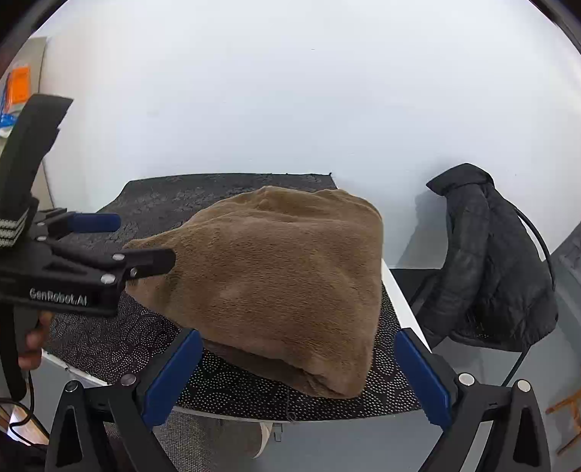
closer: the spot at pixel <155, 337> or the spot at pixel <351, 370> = spot at pixel <351, 370>
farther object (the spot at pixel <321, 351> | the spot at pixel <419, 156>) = spot at pixel <419, 156>
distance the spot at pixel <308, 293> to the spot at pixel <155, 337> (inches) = 6.7
